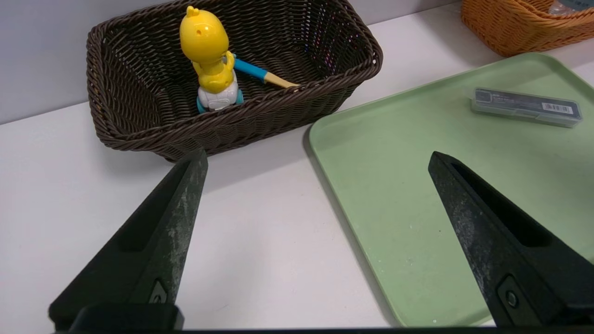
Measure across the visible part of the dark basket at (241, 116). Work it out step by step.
Actual size ≈ 30.4 cm
Edge pixels: (88, 98), (377, 42)
Size in the image = √((377 − 88)² + (98 − 42)²) = 294 px
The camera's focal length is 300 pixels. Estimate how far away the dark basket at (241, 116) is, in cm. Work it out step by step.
Distance from the camera = focal length × actual size ÷ size in the image = 300 × 30.4 ÷ 294 = 31.0 cm
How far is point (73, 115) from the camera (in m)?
0.425
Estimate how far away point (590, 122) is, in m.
0.374
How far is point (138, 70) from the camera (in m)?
0.388
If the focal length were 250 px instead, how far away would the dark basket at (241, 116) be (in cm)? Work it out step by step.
Distance from the camera = focal length × actual size ÷ size in the image = 250 × 30.4 ÷ 294 = 25.9 cm
